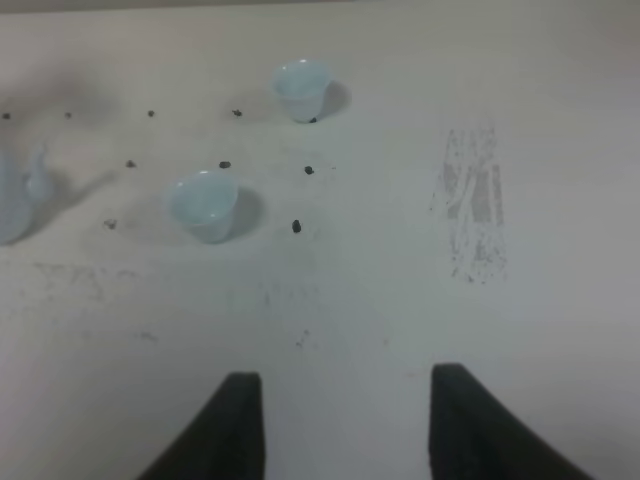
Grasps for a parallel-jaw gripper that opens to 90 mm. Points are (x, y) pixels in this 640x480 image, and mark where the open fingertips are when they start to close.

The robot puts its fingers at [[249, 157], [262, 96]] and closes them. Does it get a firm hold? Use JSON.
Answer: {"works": false, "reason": "slips"}

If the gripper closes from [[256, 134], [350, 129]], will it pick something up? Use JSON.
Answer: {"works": false, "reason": "slips"}

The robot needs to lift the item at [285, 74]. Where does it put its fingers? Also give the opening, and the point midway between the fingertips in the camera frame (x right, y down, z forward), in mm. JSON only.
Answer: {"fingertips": [[263, 109], [345, 96]], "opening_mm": 78, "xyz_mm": [-13, -133, 567]}

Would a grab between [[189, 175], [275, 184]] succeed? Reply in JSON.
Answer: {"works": false, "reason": "misses"}

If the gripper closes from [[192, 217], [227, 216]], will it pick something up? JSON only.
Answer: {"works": false, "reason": "too_narrow"}

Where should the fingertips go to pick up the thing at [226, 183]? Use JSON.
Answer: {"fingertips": [[160, 236], [256, 202]]}

